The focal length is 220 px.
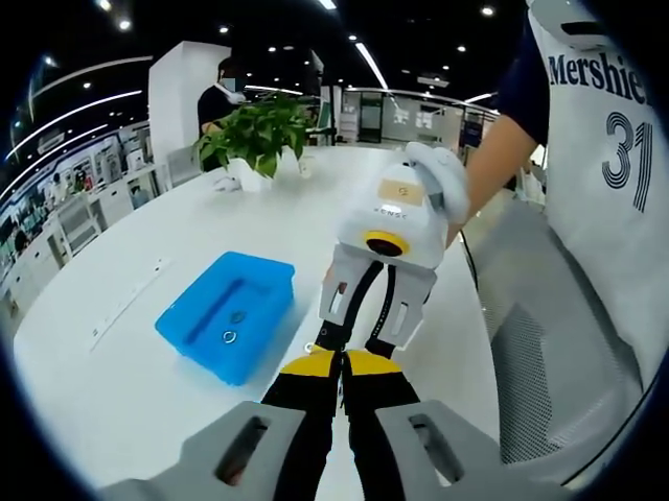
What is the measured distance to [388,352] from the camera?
0.155 m

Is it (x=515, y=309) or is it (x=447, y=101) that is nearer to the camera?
(x=515, y=309)

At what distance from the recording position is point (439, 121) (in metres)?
5.018

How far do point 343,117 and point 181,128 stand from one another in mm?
4908

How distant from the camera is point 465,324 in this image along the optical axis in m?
0.265

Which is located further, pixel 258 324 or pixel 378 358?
pixel 258 324

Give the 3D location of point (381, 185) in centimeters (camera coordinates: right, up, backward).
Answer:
(2.5, 4.1, -12.9)

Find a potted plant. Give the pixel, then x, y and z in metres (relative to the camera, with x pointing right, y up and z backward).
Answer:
[256,129], at (-0.229, 0.342, -0.516)

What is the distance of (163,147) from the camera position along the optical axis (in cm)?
210.9

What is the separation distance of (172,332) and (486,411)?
0.384 meters

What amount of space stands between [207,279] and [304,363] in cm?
24.7

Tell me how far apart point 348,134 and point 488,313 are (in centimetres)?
671.3

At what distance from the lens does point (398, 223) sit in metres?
0.119

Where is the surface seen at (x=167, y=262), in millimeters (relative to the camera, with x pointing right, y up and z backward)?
(-362, -20, -365)

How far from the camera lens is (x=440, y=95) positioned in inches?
184.06

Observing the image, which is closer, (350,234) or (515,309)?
(350,234)

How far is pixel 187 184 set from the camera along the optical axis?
2.880ft

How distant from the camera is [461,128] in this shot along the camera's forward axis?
486.7 cm
